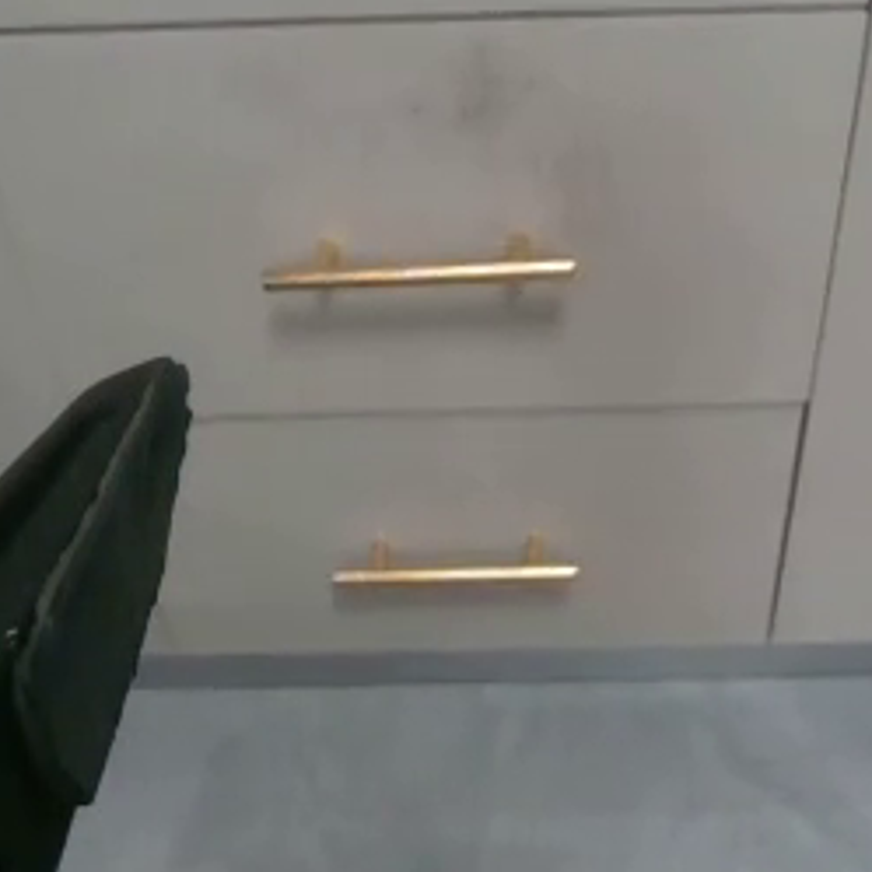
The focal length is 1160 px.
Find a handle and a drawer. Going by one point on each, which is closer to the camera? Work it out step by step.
Handle: at (537, 572), depth: about 69.1 cm
Drawer: at (614, 138), depth: about 51.9 cm
Compare the depths: 51.9 < 69.1
Closer: drawer
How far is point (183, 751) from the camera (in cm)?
84.5
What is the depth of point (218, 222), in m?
0.553
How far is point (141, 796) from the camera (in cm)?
82.1
